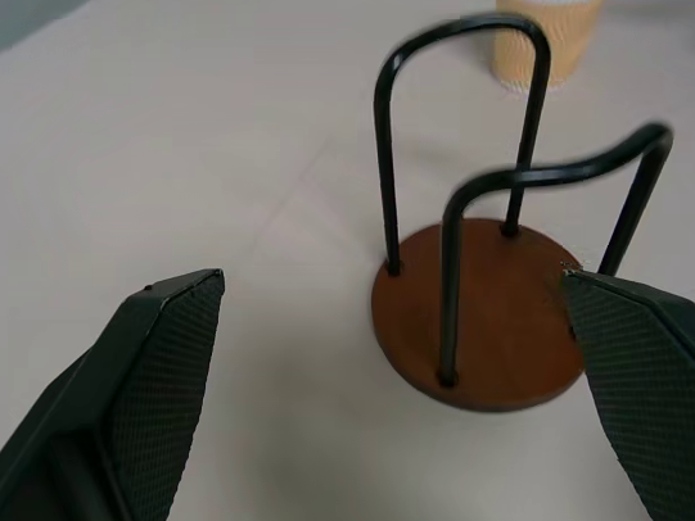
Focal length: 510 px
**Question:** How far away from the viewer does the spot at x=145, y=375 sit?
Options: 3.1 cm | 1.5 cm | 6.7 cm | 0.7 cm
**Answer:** 6.7 cm

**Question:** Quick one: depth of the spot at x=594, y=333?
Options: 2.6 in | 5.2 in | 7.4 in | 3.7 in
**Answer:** 3.7 in

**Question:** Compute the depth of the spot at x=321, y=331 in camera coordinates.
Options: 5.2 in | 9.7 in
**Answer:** 9.7 in

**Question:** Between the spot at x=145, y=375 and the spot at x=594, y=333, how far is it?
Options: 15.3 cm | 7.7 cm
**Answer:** 7.7 cm

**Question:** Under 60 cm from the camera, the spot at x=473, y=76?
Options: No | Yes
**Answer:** Yes

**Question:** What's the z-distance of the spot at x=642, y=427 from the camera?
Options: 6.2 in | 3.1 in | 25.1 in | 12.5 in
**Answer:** 3.1 in

